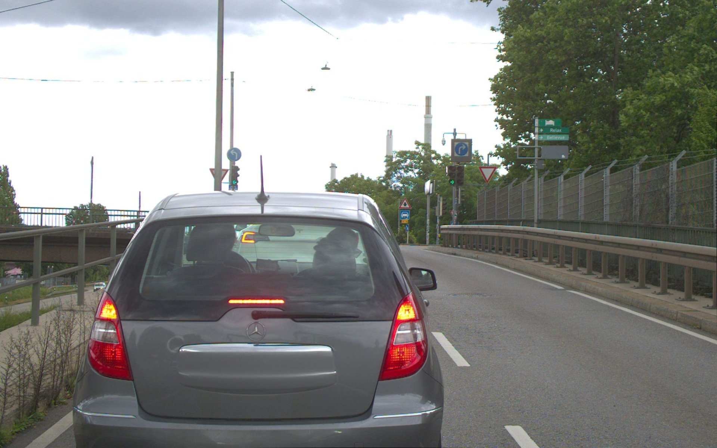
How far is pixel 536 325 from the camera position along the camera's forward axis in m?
15.9

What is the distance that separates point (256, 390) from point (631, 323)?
1148 cm

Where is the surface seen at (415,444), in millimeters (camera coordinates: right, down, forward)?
(262, 999, 5703)

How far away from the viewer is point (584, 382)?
1107 centimetres

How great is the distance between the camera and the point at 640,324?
16.4m

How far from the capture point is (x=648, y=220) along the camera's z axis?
24.7m

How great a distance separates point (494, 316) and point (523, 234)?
16655 millimetres

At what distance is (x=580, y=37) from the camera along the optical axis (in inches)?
1366

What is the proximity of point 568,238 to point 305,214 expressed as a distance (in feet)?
74.2

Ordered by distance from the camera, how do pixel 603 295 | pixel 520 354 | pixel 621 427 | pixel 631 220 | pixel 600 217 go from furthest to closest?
pixel 600 217
pixel 631 220
pixel 603 295
pixel 520 354
pixel 621 427

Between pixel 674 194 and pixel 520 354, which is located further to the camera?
pixel 674 194

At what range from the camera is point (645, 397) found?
1032cm

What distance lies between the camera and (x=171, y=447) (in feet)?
18.5

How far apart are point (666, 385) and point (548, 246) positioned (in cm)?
2272

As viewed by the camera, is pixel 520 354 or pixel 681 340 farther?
pixel 681 340

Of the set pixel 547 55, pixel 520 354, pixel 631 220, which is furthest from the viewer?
pixel 547 55

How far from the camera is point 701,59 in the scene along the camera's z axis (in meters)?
33.1

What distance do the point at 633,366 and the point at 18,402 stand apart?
6.37 metres

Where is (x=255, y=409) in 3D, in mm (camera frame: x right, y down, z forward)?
(-445, 837, 5679)

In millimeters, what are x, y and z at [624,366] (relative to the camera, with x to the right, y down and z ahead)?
(2552, 1382, 12157)

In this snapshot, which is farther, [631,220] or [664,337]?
[631,220]

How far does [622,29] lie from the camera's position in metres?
37.4

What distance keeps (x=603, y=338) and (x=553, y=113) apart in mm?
27430
